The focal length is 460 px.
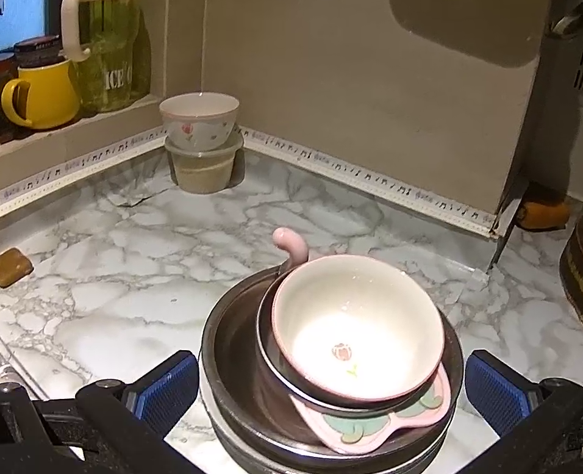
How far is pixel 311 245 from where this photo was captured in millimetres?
553

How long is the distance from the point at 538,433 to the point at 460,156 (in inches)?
19.03

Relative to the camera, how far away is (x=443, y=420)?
26.1cm

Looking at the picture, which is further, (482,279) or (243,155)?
(243,155)

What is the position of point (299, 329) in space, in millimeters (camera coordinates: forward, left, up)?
(301, -5, -61)

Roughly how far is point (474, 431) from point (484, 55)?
38.2cm

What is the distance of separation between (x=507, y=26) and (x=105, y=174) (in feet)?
1.758

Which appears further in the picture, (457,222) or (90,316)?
(457,222)

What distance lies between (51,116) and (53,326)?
0.274 meters

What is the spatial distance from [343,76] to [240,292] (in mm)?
341

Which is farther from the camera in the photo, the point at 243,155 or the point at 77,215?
the point at 243,155

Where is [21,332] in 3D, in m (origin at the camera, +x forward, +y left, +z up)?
(0.384, 0.264, -0.091)

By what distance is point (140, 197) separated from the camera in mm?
638

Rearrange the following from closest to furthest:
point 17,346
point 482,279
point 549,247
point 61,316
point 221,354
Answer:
point 221,354
point 17,346
point 61,316
point 482,279
point 549,247

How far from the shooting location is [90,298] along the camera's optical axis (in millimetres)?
439

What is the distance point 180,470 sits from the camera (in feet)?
0.209

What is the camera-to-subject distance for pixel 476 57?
449mm

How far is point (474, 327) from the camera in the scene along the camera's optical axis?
0.425 metres

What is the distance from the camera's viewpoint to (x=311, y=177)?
627mm

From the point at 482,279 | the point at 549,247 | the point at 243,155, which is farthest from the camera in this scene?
the point at 243,155

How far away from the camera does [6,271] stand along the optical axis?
0.446 metres

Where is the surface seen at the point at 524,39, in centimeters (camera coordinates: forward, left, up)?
(40.8, -24.2, 21.0)

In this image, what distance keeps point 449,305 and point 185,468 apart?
1.417 feet
